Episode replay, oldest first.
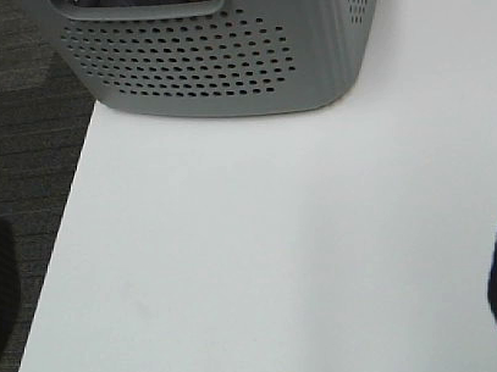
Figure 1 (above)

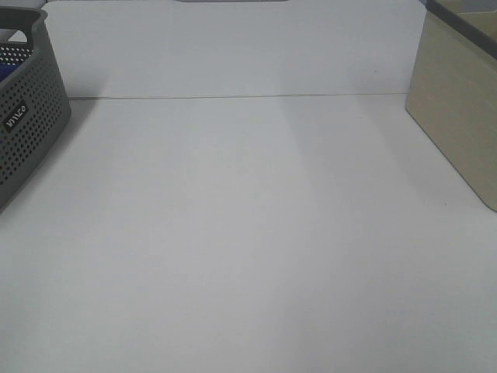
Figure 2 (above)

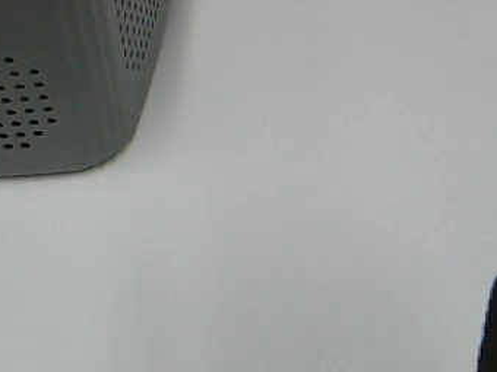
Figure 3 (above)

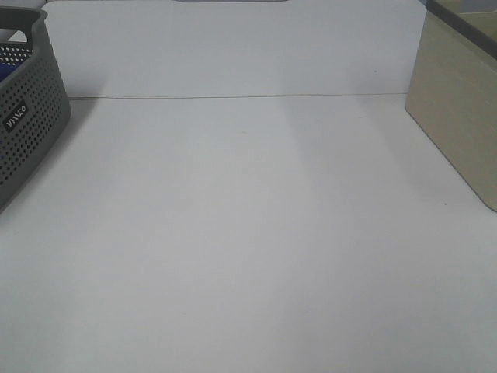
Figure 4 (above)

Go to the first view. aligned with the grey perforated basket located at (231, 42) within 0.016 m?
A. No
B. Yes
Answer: A
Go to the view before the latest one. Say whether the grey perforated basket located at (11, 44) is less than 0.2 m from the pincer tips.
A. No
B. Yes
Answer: A
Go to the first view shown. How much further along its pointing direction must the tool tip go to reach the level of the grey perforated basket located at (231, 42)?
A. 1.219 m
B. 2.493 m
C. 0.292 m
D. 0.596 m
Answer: C
